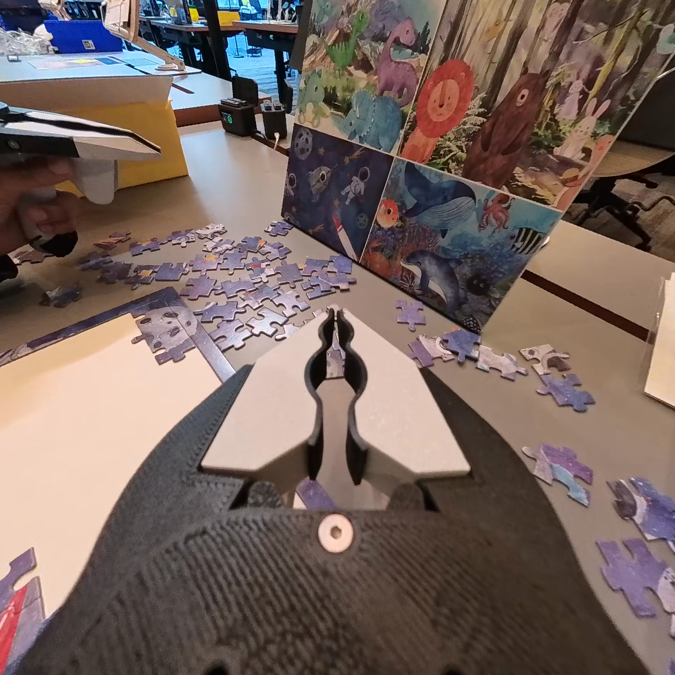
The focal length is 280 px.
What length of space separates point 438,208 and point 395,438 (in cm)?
24.8

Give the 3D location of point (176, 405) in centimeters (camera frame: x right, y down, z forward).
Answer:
(-12.1, 5.1, 21.4)

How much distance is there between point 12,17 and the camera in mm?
1586

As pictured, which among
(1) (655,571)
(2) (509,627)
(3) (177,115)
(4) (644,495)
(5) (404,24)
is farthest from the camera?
(3) (177,115)

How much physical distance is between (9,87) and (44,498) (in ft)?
1.37

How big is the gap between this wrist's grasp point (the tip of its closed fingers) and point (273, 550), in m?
0.12

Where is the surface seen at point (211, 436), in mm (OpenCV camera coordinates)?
(-32, 25, 71)

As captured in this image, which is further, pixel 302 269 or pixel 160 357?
pixel 302 269

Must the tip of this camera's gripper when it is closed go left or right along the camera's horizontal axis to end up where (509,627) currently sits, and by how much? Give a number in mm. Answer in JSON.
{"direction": "right", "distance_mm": 24}

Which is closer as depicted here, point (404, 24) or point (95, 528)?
point (95, 528)

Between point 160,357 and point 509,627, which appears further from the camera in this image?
point 160,357

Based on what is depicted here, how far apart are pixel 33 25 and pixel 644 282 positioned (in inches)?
119.38

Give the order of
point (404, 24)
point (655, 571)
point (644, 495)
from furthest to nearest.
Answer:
1. point (404, 24)
2. point (644, 495)
3. point (655, 571)

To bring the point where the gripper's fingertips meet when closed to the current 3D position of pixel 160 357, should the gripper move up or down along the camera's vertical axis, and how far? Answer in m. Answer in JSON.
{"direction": "down", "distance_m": 0.031}

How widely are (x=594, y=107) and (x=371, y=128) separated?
0.17 m

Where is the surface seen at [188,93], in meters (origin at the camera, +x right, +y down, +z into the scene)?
(-0.413, -0.676, 0.784)

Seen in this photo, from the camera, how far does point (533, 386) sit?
0.760 ft

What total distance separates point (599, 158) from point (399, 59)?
18.1cm

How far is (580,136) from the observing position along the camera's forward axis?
185 mm

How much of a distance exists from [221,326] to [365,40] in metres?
0.29

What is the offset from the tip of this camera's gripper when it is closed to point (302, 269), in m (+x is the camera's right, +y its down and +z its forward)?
(-0.040, -0.065, 0.174)

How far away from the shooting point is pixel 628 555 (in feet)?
0.52

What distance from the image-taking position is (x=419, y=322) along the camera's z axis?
0.28 m

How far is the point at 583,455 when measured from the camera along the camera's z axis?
0.644 ft

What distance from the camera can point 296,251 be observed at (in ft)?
1.15

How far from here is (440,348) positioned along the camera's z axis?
0.25 m

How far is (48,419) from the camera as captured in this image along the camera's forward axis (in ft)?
0.67
